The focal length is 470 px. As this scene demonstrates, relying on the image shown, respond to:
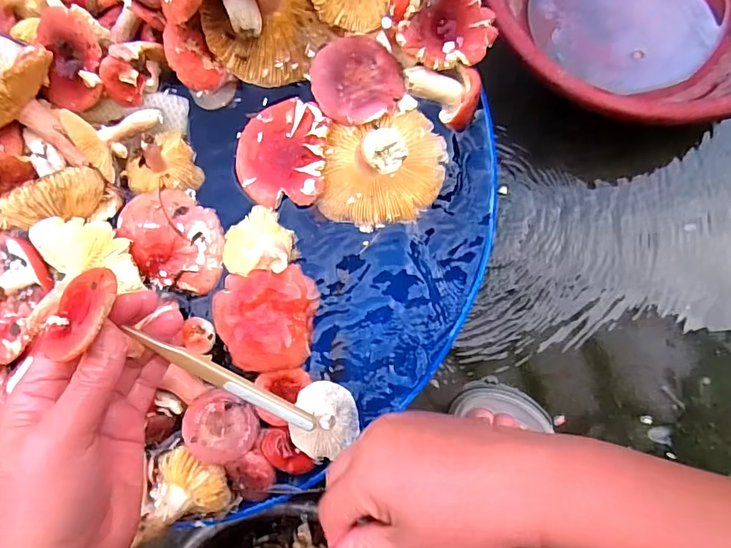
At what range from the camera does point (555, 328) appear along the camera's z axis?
0.563m

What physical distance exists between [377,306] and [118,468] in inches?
8.25

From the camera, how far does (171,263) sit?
0.380 m

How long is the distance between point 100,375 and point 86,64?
0.941ft

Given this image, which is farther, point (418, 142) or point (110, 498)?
point (418, 142)

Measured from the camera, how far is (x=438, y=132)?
39.4cm

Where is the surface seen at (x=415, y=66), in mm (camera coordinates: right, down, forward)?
(39, -165, 382)

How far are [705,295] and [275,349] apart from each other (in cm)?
48.5

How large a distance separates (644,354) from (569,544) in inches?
15.75

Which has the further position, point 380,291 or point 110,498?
point 380,291

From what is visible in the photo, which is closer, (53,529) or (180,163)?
(53,529)

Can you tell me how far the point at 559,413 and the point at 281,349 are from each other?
13.90 inches

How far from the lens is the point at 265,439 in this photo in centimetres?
37.1

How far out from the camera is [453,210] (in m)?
0.382

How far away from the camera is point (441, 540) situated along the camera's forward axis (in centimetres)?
23.9

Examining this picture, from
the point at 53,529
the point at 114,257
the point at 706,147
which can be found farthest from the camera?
the point at 706,147

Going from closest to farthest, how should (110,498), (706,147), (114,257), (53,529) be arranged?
1. (53,529)
2. (110,498)
3. (114,257)
4. (706,147)

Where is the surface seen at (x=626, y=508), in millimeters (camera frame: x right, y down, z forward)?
(120, 108, 230)

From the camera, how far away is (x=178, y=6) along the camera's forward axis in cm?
34.1

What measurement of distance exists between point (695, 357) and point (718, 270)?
10.0cm

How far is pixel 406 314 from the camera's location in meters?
0.376

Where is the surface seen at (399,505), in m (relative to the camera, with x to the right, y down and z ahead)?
(0.017, 0.117, 0.243)

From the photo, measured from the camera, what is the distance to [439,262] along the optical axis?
0.381 m
